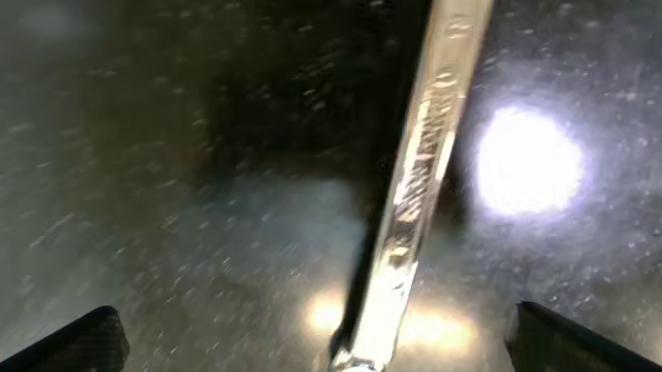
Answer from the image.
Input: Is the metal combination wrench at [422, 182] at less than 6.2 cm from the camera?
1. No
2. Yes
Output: 1
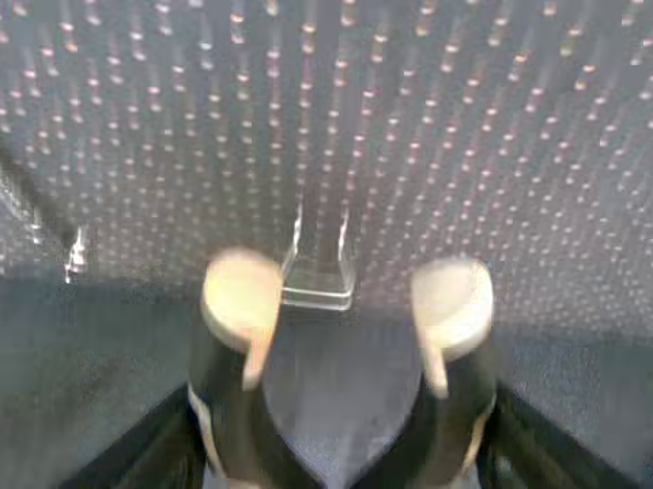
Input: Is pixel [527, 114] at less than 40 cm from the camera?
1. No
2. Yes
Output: 2
